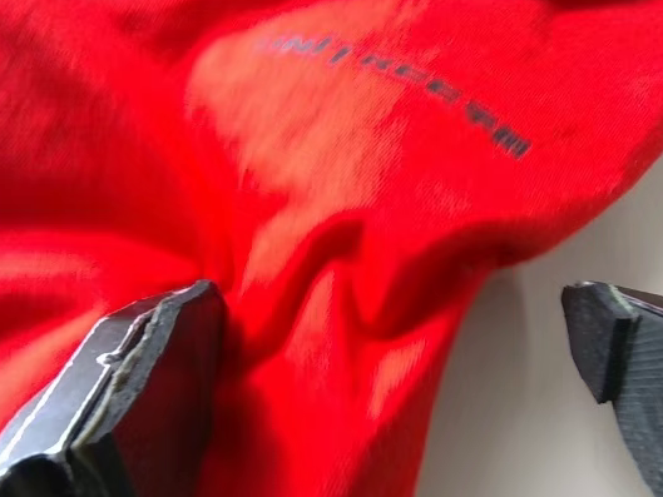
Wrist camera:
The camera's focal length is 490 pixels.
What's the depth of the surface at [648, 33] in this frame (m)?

0.125 metres

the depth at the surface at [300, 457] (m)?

0.078 metres

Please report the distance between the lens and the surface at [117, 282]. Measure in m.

0.092 metres

